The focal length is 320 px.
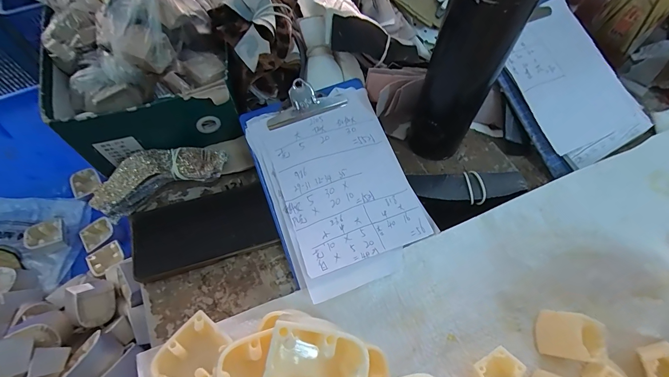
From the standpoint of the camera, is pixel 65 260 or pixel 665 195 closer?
pixel 665 195

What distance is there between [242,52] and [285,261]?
223mm

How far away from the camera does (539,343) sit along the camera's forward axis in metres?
0.288

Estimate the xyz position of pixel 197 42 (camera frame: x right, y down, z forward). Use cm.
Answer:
(-15.4, -16.4, 36.0)

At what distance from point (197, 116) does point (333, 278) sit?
0.733ft

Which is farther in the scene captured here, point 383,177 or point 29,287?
point 29,287

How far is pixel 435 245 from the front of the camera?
321 mm

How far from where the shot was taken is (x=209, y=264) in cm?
32.7

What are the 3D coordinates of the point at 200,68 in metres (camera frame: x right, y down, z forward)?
(-0.145, -0.130, 0.347)

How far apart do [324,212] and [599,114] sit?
0.358 m

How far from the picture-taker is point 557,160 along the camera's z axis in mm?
376

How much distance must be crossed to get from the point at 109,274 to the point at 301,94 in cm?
42.8

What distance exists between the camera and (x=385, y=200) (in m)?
0.334

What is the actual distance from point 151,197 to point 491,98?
0.428 metres

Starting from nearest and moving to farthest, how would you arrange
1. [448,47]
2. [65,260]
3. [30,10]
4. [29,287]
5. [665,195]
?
1. [448,47]
2. [665,195]
3. [29,287]
4. [65,260]
5. [30,10]

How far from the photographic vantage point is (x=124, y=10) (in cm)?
31.6

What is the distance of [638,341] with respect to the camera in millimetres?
285

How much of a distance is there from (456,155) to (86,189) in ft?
2.261

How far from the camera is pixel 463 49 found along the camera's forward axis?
273 millimetres

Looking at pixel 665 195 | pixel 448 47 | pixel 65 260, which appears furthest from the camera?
pixel 65 260

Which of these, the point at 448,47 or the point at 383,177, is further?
the point at 383,177

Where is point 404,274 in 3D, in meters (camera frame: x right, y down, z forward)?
(0.068, 0.083, 0.311)

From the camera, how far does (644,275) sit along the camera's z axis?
0.974 feet
